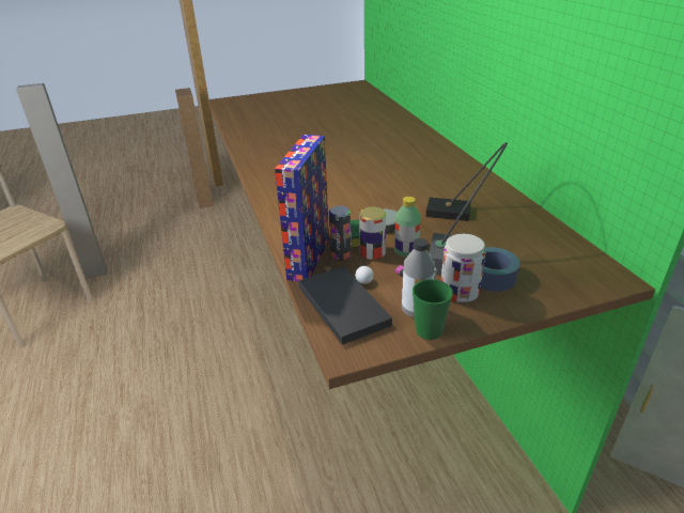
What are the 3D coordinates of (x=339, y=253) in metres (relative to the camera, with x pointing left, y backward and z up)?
(0.007, -1.329, 0.007)

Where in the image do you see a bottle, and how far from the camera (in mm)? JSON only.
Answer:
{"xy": [416, 273], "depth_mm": 1090}

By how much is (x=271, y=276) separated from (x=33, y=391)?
3.986 feet

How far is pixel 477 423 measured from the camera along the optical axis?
203.7cm

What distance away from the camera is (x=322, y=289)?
1.21 m

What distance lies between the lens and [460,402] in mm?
2125

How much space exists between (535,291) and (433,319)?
0.32 meters

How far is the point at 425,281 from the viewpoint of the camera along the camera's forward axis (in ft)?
3.58

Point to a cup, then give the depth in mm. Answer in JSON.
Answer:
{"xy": [431, 312], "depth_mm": 1044}

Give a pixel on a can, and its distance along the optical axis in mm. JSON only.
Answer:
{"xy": [340, 233], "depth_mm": 1295}

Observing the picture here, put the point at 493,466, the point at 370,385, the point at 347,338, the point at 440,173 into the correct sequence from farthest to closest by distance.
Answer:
the point at 370,385
the point at 493,466
the point at 440,173
the point at 347,338

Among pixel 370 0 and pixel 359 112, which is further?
pixel 370 0

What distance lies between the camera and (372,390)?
7.177ft

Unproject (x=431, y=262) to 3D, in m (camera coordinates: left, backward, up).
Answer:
(-0.185, -1.096, -0.012)

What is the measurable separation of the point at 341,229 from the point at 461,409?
1153mm

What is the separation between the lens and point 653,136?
1138mm

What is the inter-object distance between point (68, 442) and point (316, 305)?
1432 mm

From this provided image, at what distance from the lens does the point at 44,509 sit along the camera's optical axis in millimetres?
1794

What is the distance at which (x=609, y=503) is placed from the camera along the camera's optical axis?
175.7 cm

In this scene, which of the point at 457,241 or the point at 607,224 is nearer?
the point at 457,241
